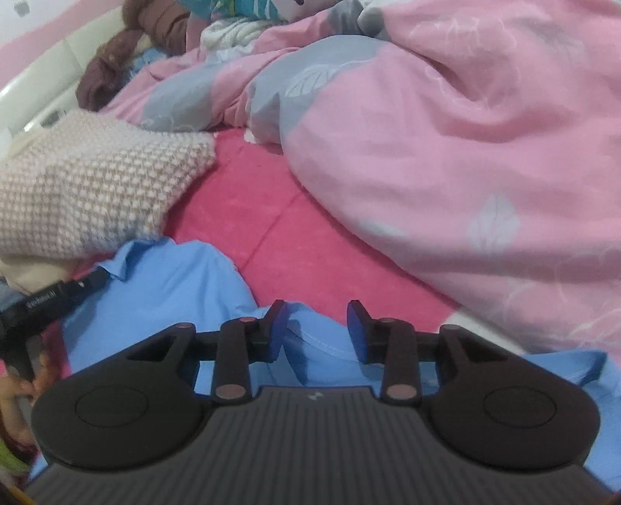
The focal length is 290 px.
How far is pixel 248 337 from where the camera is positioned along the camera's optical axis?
9.0cm

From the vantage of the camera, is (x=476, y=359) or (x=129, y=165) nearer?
(x=476, y=359)

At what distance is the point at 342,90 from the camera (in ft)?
0.71

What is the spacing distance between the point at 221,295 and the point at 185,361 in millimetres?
144

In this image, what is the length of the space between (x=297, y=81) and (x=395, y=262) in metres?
0.19

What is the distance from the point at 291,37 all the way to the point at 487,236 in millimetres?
359

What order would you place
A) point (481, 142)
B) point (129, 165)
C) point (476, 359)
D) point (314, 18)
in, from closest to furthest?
point (476, 359) → point (481, 142) → point (129, 165) → point (314, 18)

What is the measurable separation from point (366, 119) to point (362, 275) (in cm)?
11.3

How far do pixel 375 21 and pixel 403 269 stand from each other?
0.26 m

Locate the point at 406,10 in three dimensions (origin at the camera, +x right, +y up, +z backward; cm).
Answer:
(8.4, 20.8, -19.2)

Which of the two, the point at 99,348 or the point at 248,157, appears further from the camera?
the point at 248,157

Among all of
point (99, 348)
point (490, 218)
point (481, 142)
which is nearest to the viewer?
point (490, 218)

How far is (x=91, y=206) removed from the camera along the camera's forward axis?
0.24m

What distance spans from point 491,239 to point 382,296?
0.255 feet

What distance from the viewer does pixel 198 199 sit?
30.6cm

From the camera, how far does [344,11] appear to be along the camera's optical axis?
0.27 meters

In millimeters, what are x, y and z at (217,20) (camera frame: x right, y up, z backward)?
(-189, 422, -417)

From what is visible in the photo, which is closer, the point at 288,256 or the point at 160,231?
the point at 288,256

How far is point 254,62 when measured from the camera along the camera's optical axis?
0.34 metres

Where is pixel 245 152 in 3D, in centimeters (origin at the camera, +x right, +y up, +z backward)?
(-8.5, 10.6, -34.1)

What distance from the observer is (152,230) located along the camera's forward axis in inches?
10.33

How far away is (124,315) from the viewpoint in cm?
21.9

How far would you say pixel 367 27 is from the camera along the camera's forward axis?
25.4cm
